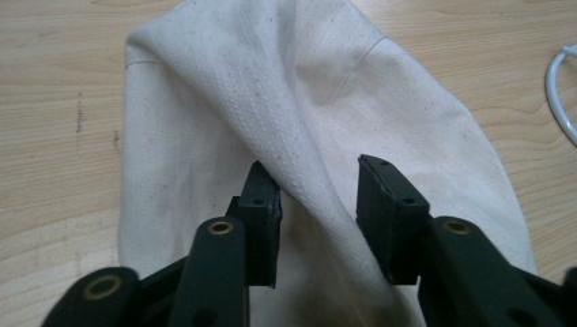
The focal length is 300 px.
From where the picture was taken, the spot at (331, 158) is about 0.171 m away.
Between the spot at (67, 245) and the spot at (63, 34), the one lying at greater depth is the spot at (63, 34).
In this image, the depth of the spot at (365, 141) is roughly 0.175 m.
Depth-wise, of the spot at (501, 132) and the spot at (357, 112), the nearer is the spot at (357, 112).
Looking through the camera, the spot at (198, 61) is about 0.089 m away.
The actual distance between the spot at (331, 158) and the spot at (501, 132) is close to 0.132 m.
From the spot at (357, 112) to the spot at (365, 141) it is 0.018 m.
